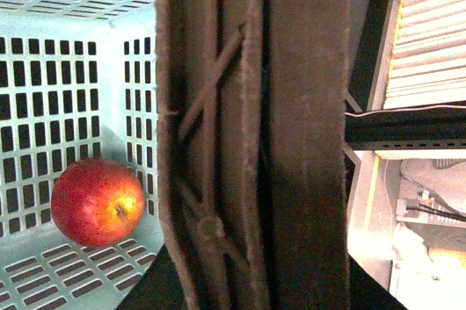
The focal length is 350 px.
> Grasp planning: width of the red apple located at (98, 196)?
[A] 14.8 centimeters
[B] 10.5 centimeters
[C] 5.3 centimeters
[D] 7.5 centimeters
D
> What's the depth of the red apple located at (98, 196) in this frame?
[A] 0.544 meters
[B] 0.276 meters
B
